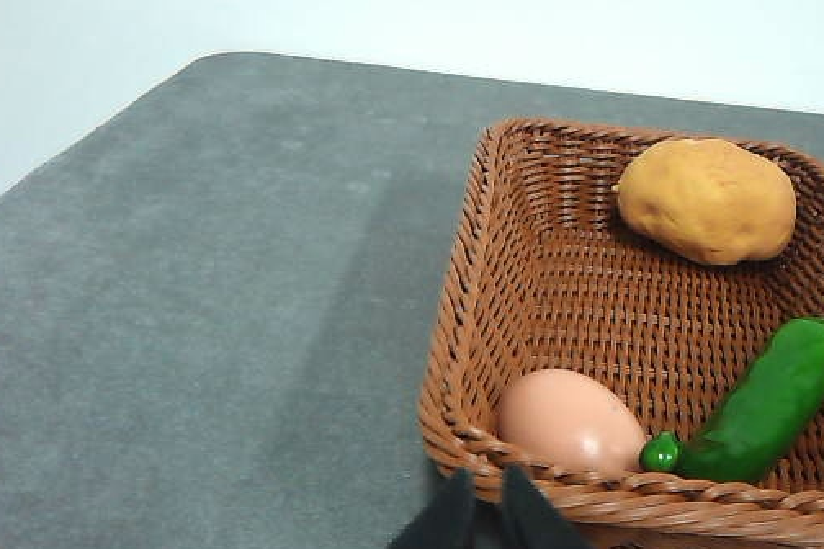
**If x runs from the photo's left edge rightward, is the green pepper @ (765, 396)'s x minus the pale egg @ (573, 424)'s x negative?
[1] no
[2] yes**
1

**If a detector's box slid from the pale egg @ (573, 424) onto the green pepper @ (765, 396) by mistake, did it slide left or right?
[1] left
[2] right**
2

**If someone said the orange-yellow rounded fruit @ (705, 201) is farther from the camera than the pale egg @ (573, 424), would they be right or wrong?
[1] right
[2] wrong**
1

**With y growing downward, would a filter keeping objects whose y is smaller than the y of the orange-yellow rounded fruit @ (705, 201) keep the pale egg @ (573, 424)?
[1] yes
[2] no**
2

**Would an on-camera flash light the orange-yellow rounded fruit @ (705, 201) less strongly than the pale egg @ (573, 424)?
[1] yes
[2] no**
1

**Scanning this photo from bottom to top, which do you reach first, the green pepper @ (765, 396) or the orange-yellow rounded fruit @ (705, 201)?
[1] the orange-yellow rounded fruit
[2] the green pepper**
2

